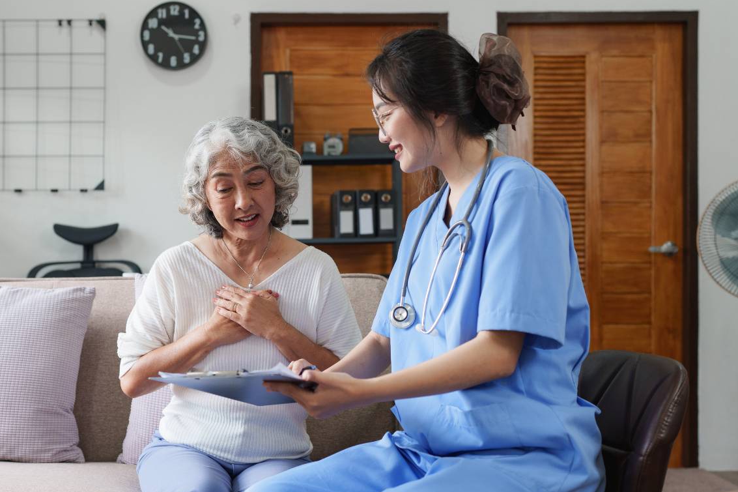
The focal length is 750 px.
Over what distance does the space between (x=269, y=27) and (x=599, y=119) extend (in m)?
1.68

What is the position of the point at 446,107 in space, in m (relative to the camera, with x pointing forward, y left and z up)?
(1.21, -0.13, 0.23)

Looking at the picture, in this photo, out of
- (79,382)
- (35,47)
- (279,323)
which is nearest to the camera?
(279,323)

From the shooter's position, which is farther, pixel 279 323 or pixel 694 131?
pixel 694 131

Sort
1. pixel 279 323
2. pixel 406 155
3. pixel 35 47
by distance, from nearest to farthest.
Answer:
pixel 406 155
pixel 279 323
pixel 35 47

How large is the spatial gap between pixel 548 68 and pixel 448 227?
105 inches

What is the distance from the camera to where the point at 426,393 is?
105cm

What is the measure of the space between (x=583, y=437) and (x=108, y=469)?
1.10 metres

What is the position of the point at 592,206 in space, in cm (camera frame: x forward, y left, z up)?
(367, -110, 19)

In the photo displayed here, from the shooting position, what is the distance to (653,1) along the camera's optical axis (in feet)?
12.0

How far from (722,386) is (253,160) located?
2.92 metres

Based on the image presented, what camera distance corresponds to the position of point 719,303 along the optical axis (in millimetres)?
3614

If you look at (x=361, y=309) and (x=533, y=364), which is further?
(x=361, y=309)

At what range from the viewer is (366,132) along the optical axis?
3486mm

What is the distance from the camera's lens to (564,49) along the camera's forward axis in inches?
144

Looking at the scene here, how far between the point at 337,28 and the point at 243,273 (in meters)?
2.29

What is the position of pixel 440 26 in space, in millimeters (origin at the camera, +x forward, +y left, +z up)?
(3582, -344, 1054)

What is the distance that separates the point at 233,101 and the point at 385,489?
2719 mm

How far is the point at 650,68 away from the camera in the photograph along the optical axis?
3.68 m

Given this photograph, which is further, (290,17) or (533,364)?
(290,17)

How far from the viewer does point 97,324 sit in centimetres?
191

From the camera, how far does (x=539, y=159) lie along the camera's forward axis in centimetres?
368

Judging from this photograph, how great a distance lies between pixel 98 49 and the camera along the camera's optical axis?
3.53 meters
